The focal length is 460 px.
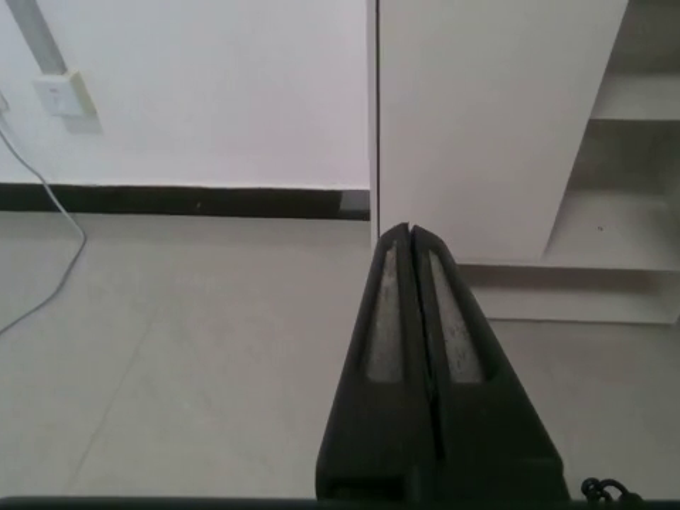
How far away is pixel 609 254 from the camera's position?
692mm

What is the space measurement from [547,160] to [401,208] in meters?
0.20

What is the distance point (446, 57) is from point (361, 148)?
0.41 metres

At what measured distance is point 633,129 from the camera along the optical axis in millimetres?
798

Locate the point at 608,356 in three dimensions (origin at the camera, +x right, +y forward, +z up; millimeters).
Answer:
(450, 742, -170)

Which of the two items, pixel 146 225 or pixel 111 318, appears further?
pixel 146 225

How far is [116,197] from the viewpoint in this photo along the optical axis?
1050 millimetres

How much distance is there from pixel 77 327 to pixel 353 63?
0.68 m

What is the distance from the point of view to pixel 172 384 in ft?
2.50

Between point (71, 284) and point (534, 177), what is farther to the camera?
point (71, 284)

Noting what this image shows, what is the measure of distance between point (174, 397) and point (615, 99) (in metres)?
0.78

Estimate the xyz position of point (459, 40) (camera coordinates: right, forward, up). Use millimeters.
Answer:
(131, 500, 234)

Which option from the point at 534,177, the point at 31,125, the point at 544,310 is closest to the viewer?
the point at 534,177

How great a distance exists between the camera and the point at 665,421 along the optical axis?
65.6 centimetres

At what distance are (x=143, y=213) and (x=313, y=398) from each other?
612 millimetres

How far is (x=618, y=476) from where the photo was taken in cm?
60.7

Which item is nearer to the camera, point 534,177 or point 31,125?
point 534,177

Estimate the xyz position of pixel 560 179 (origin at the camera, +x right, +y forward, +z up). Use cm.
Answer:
(29.4, 60.1, 10.1)

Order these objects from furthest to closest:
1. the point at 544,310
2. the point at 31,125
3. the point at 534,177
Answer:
1. the point at 31,125
2. the point at 544,310
3. the point at 534,177

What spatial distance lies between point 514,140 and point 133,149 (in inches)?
29.93

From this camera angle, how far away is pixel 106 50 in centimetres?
85.2

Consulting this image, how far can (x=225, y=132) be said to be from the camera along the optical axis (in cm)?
93.2

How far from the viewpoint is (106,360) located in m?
0.80
